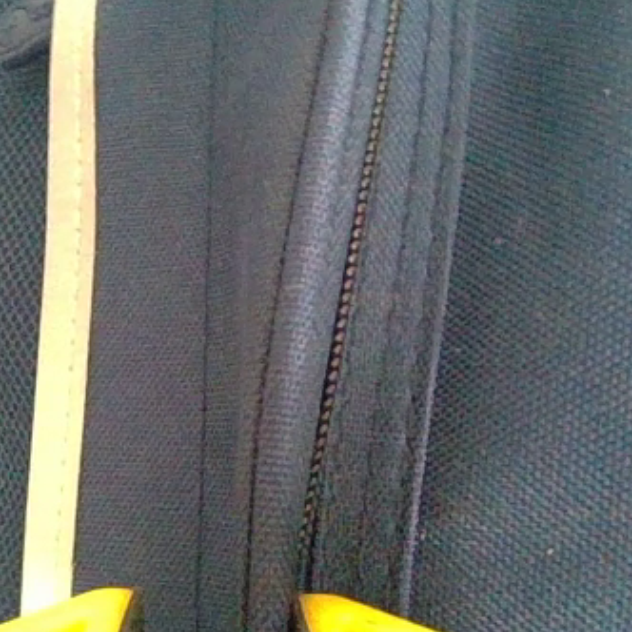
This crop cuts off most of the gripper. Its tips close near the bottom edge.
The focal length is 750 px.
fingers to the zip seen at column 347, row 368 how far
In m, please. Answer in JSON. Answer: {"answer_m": 0.037}
